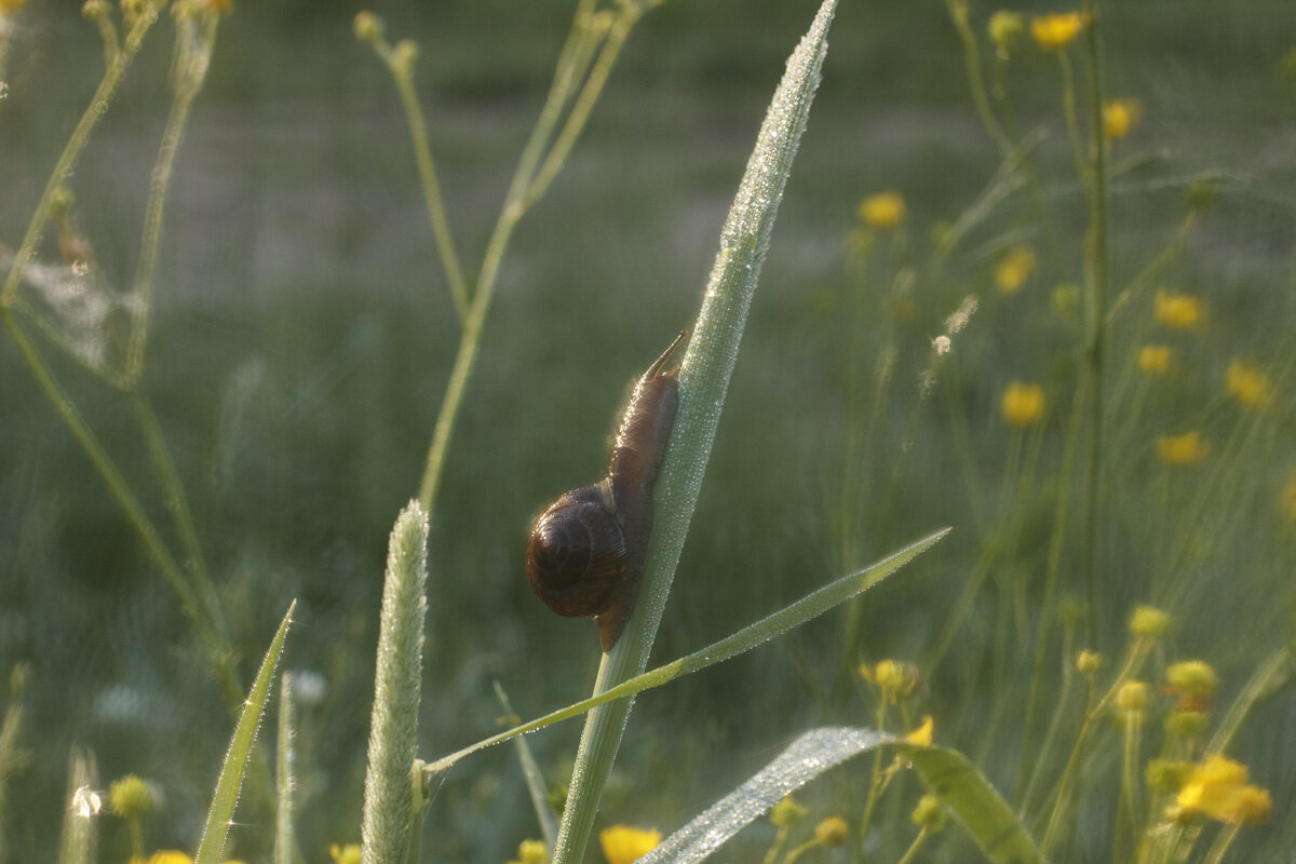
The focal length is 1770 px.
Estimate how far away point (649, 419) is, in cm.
27.0
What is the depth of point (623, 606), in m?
0.255
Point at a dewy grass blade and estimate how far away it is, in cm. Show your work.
Position in the image: (718, 649)
Edge pixels: (430, 773), (947, 528)
Apparent size = √((947 − 430)² + (773 − 528)²) = 572 px
Physical size ≈ 7.6 cm
Distance from the camera = focal length × physical size / apparent size = 1770 × 7.6 / 572 = 23.5 cm
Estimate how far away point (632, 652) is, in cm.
25.0
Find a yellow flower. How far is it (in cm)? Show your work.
Position in the image: (1223, 793)
Edge pixels: (1180, 786), (1271, 804)
Apparent size = √((1271 − 1180)² + (804 − 786)²) = 93 px
Physical size ≈ 1.6 cm
Distance from the camera = focal length × physical size / apparent size = 1770 × 1.6 / 93 = 30.5 cm
